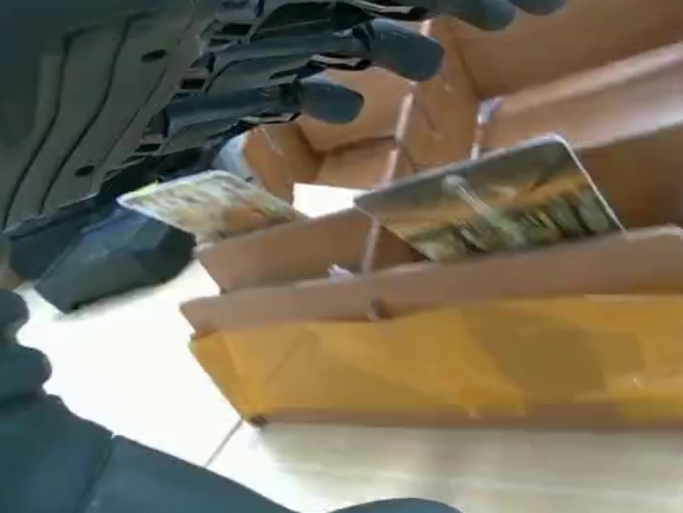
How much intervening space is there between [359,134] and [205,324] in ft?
0.394

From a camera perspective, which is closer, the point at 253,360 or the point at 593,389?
the point at 593,389

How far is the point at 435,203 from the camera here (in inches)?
5.70

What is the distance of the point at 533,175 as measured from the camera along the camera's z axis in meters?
0.126

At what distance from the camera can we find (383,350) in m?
0.197

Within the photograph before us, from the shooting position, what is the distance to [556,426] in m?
0.179

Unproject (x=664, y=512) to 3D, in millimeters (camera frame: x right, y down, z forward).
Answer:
(85, 68, 140)

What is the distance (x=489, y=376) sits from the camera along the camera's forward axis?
180mm

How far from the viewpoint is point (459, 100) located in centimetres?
24.5

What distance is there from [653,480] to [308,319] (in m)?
0.121

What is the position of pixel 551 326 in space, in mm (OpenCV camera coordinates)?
(58, 19, 155)

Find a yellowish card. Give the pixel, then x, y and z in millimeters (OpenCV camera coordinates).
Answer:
(491, 203), at (36, -13, 138)

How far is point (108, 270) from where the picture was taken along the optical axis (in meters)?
0.569

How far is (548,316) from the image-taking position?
15.3cm

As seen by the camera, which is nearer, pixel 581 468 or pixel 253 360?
pixel 581 468

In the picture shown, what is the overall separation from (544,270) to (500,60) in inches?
5.16

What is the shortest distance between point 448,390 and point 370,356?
0.029 meters

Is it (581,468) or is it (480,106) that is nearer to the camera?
(581,468)
